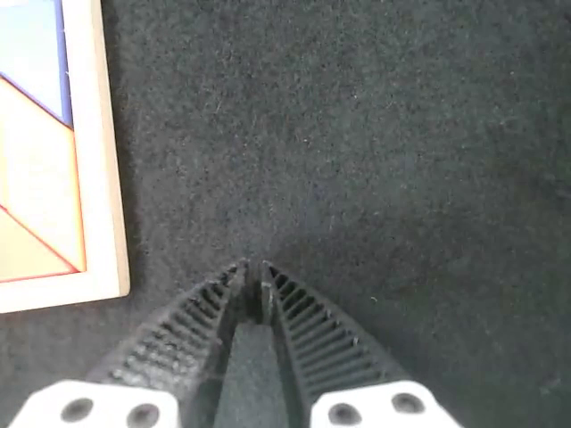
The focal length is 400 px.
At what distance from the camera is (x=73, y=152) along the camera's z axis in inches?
5.68

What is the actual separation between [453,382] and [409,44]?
0.12 m

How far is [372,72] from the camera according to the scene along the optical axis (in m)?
0.14

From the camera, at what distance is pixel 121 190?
0.14 meters

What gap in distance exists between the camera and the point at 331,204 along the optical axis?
141mm

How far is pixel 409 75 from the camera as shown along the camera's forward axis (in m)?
0.14

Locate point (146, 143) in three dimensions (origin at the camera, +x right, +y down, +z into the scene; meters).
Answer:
(-0.048, -0.023, 0.146)

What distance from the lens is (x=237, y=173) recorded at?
14.2 centimetres

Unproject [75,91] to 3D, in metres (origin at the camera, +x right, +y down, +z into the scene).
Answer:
(-0.074, -0.042, 0.147)

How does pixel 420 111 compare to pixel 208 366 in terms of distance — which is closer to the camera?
pixel 208 366

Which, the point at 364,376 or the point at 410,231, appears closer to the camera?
the point at 364,376

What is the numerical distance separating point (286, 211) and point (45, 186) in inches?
3.39

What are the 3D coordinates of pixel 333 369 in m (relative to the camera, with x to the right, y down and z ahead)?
(0.011, 0.035, 0.087)

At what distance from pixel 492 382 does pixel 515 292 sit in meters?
0.03

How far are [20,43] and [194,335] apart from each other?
0.13 m

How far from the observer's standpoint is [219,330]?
96 mm

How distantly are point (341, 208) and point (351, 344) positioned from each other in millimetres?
57

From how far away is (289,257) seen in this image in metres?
0.14

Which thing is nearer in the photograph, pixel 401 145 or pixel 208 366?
pixel 208 366

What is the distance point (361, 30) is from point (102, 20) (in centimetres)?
9.5

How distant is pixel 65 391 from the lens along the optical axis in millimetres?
75
